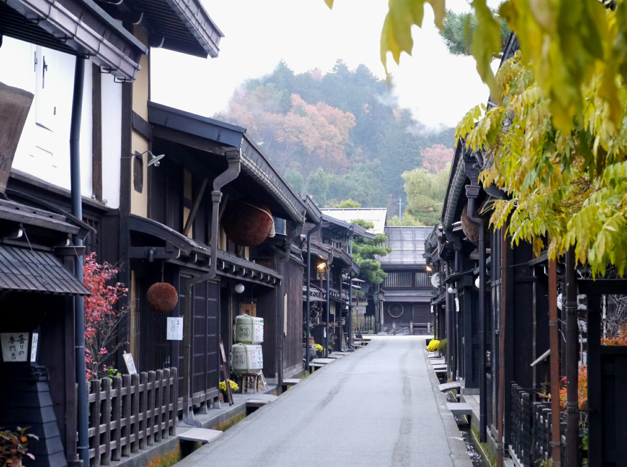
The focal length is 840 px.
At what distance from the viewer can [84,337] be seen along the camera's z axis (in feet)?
33.5

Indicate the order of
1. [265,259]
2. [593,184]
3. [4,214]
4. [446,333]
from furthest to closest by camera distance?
[446,333], [265,259], [4,214], [593,184]

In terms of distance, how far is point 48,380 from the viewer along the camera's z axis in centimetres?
907

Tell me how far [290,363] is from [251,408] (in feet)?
28.3

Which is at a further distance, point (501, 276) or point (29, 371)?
point (501, 276)

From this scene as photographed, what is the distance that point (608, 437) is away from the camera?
5.63m

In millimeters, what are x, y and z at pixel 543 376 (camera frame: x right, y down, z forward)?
(3091, 1921, 11262)

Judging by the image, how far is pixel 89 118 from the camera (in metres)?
12.9

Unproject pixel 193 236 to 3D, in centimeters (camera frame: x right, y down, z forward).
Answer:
(-266, 7, 1870)

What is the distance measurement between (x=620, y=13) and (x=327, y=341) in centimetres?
3766

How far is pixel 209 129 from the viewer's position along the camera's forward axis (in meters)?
14.7

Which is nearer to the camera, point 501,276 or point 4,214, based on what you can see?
point 4,214

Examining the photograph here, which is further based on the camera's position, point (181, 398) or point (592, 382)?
point (181, 398)

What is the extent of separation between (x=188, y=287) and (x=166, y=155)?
8.37 ft

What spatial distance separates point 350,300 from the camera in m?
46.8

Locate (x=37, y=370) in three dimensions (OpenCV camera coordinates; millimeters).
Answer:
(-2863, 1424, 8766)

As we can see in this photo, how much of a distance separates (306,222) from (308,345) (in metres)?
4.78

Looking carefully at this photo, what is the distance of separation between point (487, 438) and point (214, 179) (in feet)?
25.9

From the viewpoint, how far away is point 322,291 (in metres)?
38.4

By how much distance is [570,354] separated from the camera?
18.8 feet

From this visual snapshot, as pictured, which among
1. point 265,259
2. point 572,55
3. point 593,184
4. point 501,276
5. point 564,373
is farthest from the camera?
point 265,259

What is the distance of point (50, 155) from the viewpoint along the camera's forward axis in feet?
37.6

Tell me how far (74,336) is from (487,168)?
16.4ft
